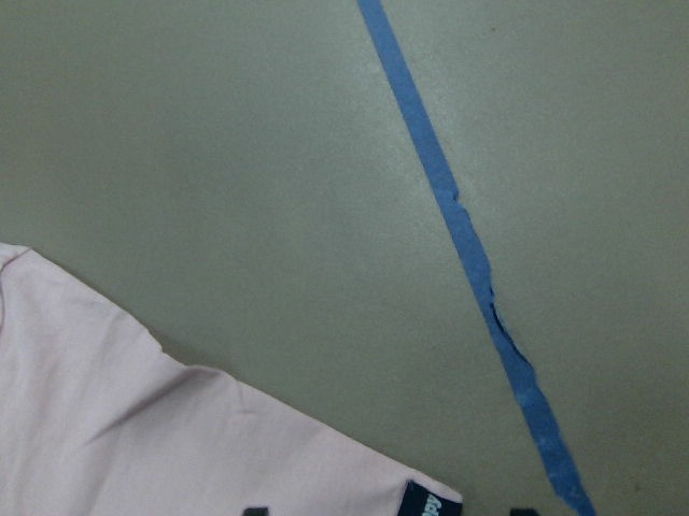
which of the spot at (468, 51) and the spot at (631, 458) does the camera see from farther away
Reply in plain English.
The spot at (468, 51) is deeper.
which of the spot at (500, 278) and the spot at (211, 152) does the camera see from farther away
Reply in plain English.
The spot at (211, 152) is deeper.
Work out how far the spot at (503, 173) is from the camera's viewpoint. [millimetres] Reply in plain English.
It's 204 mm away.
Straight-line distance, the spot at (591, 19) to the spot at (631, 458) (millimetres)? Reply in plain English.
Best guess: 178 mm.
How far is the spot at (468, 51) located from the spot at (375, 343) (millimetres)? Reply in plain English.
About 135 mm.
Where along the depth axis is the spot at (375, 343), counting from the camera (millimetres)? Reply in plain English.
Close to 195 mm.
